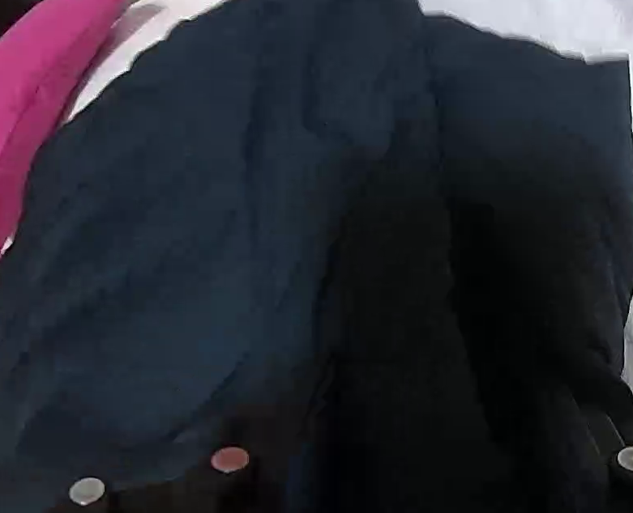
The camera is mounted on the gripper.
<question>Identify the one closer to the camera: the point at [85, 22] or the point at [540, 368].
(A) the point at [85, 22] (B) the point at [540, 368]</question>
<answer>(B)</answer>
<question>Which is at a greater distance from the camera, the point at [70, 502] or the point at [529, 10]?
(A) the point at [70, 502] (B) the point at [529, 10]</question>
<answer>(B)</answer>
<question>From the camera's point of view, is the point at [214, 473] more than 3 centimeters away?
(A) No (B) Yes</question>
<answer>(B)</answer>
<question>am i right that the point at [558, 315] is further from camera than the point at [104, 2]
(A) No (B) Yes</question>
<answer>(A)</answer>
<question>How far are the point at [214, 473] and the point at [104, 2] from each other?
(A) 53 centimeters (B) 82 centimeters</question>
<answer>(A)</answer>
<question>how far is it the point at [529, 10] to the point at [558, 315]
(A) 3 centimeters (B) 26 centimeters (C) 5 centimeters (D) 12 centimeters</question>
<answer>(D)</answer>
